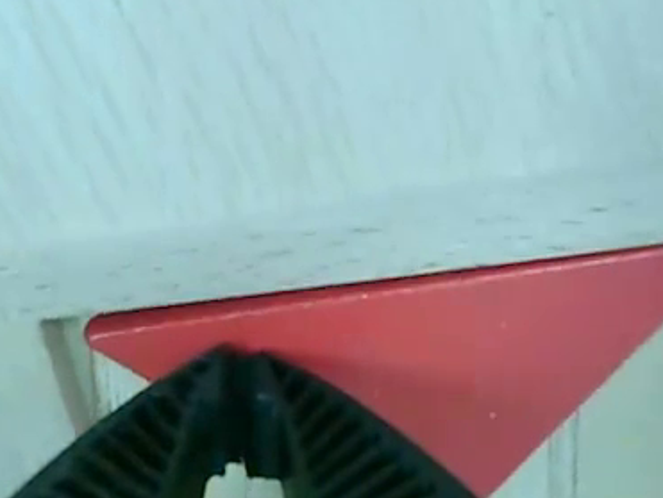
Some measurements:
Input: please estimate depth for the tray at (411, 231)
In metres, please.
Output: 0.120 m.
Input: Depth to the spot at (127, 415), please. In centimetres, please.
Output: 10.6 cm.
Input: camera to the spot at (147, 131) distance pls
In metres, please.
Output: 0.115 m.
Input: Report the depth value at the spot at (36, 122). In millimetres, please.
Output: 114 mm.
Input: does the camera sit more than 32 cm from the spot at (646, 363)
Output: No.
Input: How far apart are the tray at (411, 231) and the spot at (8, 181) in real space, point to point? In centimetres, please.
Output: 5.9 cm.
